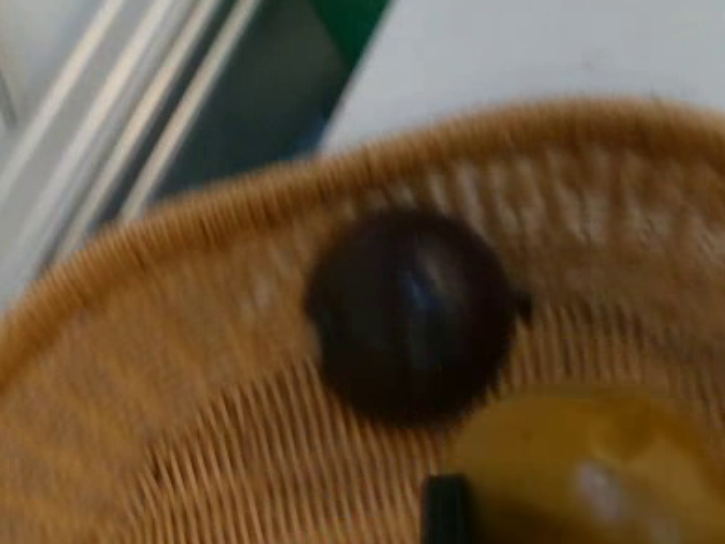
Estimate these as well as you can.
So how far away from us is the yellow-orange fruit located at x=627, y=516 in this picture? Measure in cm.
16.4
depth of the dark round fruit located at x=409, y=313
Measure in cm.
36.3
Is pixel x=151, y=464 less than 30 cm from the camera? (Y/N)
N
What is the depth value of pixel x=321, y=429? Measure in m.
0.430
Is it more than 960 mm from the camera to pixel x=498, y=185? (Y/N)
N
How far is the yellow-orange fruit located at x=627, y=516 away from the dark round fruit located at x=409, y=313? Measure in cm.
20.2
